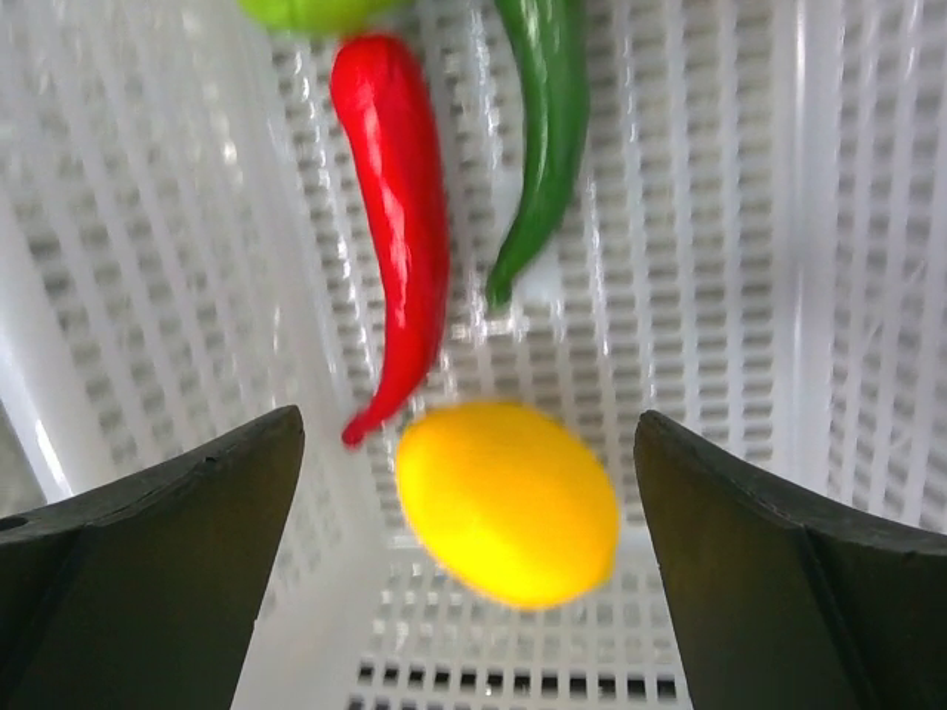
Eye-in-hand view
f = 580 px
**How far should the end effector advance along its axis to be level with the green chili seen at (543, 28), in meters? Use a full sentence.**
Along where the gripper points, the separation between its tips and the green chili seen at (543, 28) is 0.096 m.

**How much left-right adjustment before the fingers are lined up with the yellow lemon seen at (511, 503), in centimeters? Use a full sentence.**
Lining my fingers up with the yellow lemon seen at (511, 503) takes a sideways move of 1.4 cm to the right.

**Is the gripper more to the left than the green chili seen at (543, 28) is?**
Yes

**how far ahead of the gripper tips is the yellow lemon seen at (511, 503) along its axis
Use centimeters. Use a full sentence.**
Looking down the gripper's axis, the fingertips are behind the yellow lemon seen at (511, 503) by 0.6 cm.

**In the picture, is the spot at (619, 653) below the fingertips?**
Yes.

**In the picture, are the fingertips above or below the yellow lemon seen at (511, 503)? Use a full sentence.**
In the picture, the fingertips are above the yellow lemon seen at (511, 503).

